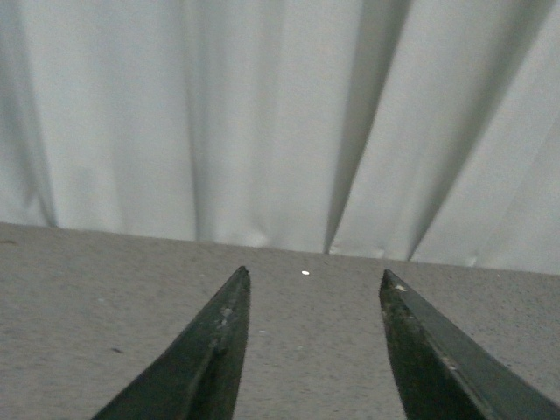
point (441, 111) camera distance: 0.41 m
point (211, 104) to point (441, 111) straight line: 0.27 m
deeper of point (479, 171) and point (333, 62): point (479, 171)
